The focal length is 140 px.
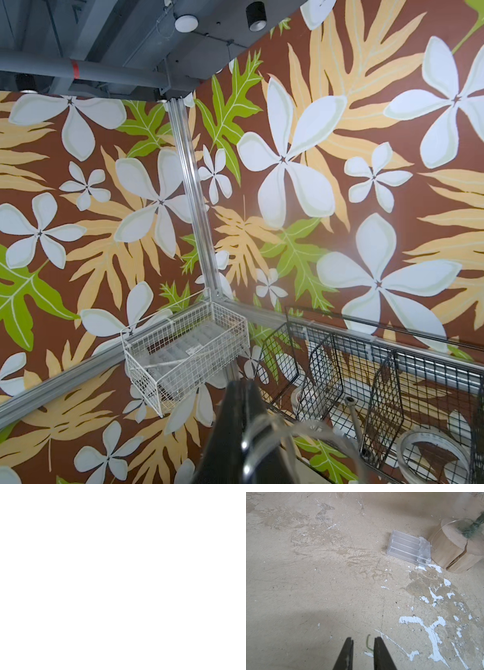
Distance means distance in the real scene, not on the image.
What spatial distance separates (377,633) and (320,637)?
6.9 cm

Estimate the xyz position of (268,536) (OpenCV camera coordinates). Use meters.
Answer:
(-0.157, -0.068, 0.220)

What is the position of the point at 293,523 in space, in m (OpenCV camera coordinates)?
(-0.132, -0.100, 0.246)

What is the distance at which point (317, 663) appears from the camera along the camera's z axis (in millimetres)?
156

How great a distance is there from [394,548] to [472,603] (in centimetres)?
15.5

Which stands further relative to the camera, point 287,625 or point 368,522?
point 368,522

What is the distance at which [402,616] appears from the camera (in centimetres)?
20.2

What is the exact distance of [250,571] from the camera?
18.7 centimetres

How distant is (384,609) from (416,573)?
0.304 feet

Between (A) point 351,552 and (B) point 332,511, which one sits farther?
(B) point 332,511

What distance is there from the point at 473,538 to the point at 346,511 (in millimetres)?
250

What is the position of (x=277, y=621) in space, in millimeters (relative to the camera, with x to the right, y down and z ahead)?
(-101, 43, 166)

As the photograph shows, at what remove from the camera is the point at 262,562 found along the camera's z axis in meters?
0.197

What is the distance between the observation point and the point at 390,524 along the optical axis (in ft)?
0.992

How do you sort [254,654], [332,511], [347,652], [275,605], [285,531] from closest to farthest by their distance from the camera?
[347,652], [254,654], [275,605], [285,531], [332,511]

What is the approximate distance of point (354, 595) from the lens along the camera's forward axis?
202mm

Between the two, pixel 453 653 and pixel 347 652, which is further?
pixel 453 653

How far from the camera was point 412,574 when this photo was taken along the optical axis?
0.243m

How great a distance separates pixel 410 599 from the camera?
217mm

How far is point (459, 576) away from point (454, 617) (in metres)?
0.087

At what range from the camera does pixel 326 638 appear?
168 mm

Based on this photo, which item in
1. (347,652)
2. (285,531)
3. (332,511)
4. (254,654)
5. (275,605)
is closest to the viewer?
(347,652)
